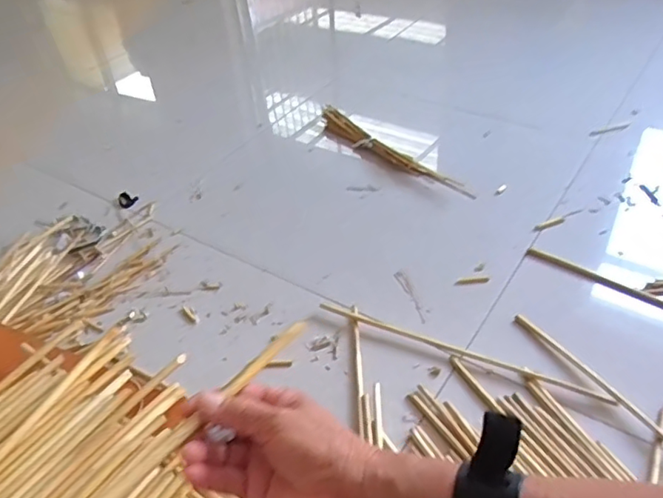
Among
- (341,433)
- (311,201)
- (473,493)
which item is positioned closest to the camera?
(473,493)

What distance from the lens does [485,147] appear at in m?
1.546

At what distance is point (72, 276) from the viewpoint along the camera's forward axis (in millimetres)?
1170

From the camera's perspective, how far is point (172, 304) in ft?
3.622

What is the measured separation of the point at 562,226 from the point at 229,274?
2.306 feet

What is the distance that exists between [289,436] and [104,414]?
0.372m

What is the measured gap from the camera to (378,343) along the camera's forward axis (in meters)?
1.011

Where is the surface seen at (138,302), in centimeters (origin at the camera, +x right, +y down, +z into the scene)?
(-37.0, 10.4, 111.8)

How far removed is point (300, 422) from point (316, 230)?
0.997 m

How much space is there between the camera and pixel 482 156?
157.8cm

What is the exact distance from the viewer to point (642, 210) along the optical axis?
4.205 feet

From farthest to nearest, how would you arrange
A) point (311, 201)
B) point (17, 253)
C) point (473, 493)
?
point (311, 201)
point (17, 253)
point (473, 493)

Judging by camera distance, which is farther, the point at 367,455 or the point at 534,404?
the point at 534,404

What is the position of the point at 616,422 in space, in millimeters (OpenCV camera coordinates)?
(442, 269, 886)

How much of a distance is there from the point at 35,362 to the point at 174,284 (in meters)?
0.454

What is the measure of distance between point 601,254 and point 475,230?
25.9 centimetres

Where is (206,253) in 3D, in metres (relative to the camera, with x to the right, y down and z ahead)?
(-0.256, 0.011, 1.198)

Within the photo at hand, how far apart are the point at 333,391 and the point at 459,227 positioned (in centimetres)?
47.7

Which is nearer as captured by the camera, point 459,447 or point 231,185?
point 459,447

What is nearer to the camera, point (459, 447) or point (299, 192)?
point (459, 447)

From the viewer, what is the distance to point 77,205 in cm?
133.3

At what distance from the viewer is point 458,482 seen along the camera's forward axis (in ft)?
1.082

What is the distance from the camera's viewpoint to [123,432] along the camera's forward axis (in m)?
0.624
